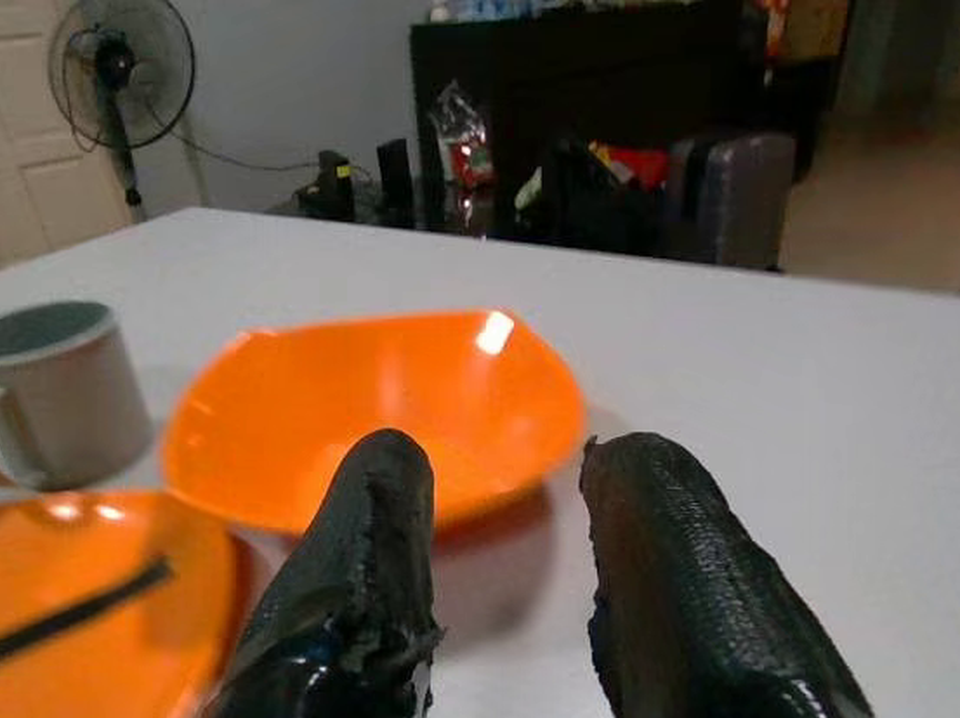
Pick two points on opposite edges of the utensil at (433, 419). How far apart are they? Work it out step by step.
Real span ≈ 19.1 cm
Edge pixels: (165, 444), (582, 406)
Span in the image = √((582 − 165)² + (444 − 406)²) = 419 px
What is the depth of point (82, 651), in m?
0.279
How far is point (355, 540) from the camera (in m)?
0.070
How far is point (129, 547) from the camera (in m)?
0.324
